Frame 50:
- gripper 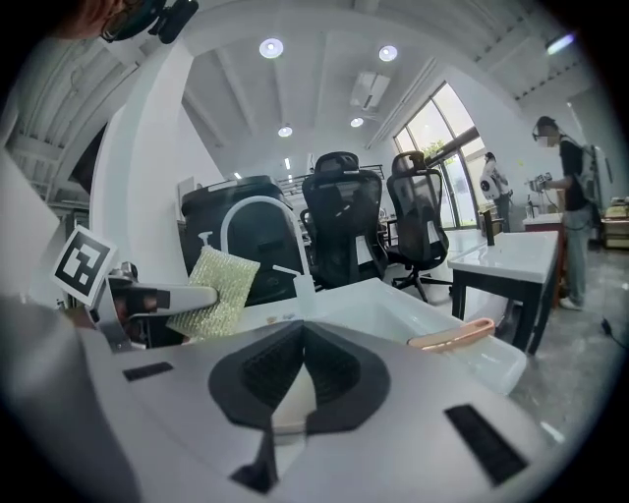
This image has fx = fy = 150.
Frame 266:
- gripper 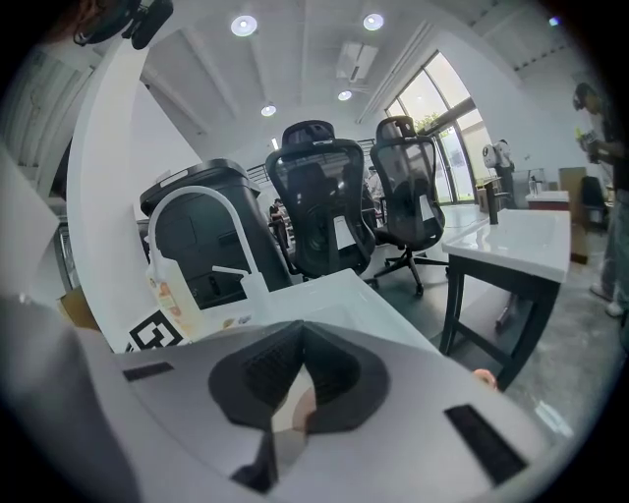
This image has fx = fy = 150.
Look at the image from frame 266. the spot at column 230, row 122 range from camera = 3.56 m
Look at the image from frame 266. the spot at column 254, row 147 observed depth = 4.15 m
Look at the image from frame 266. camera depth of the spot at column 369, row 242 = 0.80 m
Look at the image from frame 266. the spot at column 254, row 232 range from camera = 0.60 m
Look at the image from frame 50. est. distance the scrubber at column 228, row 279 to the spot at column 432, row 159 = 5.96 m
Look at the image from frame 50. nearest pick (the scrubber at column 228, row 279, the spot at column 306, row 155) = the scrubber at column 228, row 279
